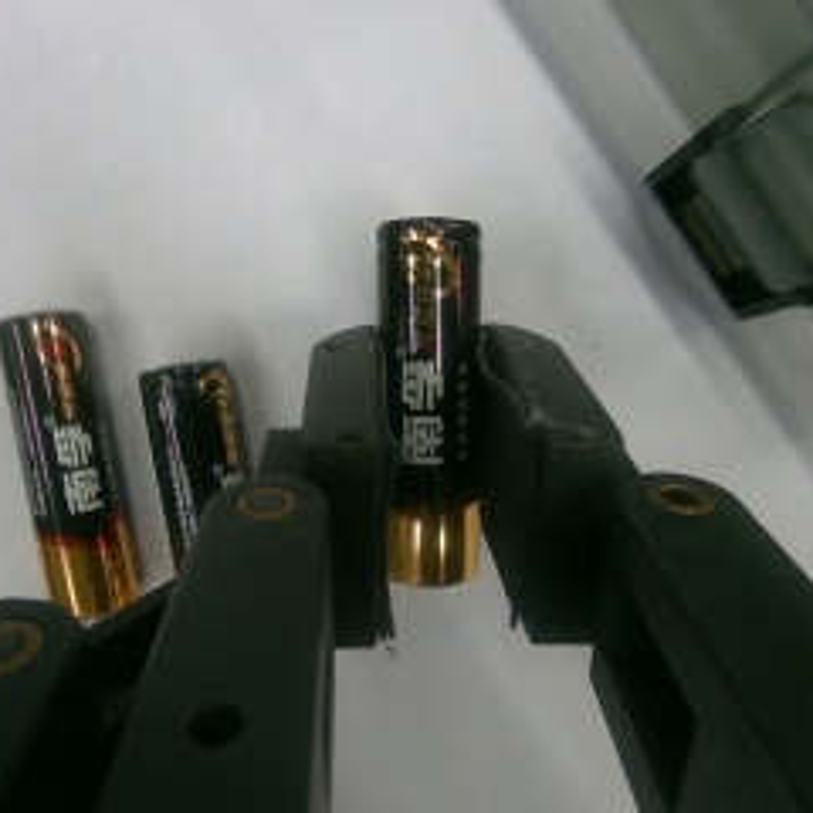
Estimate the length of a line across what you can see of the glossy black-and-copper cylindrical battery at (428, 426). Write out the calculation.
Actual size ≈ 4.8 cm
Opposite edges: (428, 218), (428, 584)
Size in pixels = 584 − 218 = 366 px
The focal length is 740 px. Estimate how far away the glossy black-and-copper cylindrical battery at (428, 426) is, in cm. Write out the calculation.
Distance from the camera = focal length × actual size / size in pixels = 740 × 4.8 / 366 = 9.7 cm
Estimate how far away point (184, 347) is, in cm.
12.4
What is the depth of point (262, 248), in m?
0.122
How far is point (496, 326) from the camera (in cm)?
9.9
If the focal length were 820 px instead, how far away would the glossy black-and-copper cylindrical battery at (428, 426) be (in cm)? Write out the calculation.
Distance from the camera = focal length × actual size / size in pixels = 820 × 4.8 / 366 = 10.8 cm
